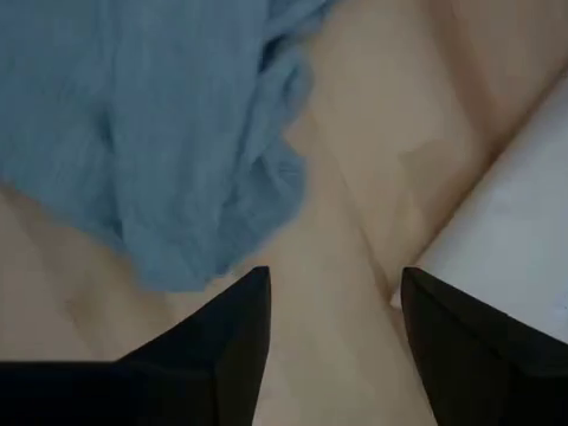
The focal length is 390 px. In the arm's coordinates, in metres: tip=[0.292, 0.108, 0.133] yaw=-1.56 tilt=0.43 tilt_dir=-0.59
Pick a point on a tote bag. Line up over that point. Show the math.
Tote bag: pixel (548, 250)
Where the gripper would land: (262, 242)
Error right in the picture ≈ 0.199 m
Error up in the picture ≈ -0.007 m
Picture right, in the arm's axes = (cos(yaw), sin(yaw)) = (cos(-1.56), sin(-1.56)) = (0.011, -1.000)
Picture up, in the arm's axes = (-sin(yaw), cos(yaw)) = (1.000, 0.011)
Move = error right × picture right + error up × picture up = 0.199 × (0.011, -1.000) + (-0.007) × (1.000, 0.011) = (-0.005, -0.199) m
Goal = tip + move = (0.292, 0.108) + (-0.005, -0.199) = (0.287, -0.091) m
Distance to move = √((-0.005)² + (-0.199)²) = 0.199 m
Lined up to begin with (within 0.02 m)? 0.199 ≥ 0.02, so no
